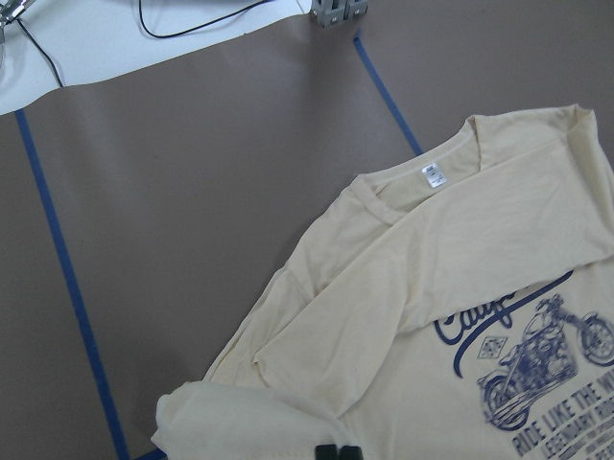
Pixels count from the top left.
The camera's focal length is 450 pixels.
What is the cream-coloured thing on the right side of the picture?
A T-shirt with a motorcycle print
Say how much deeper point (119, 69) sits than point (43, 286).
Roughly 19.7 cm.
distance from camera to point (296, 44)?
Roughly 55.3 cm.
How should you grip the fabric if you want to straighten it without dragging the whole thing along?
Pinch one edge and pull gently
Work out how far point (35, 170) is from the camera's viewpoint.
Roughly 47.8 cm.
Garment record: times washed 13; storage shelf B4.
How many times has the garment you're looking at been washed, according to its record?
13 times
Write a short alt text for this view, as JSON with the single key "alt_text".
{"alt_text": "A cream T-shirt with a blue motorcycle print lies partly folded on a dark surface marked with blue lines."}
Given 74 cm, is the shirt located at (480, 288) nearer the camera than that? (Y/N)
Y.
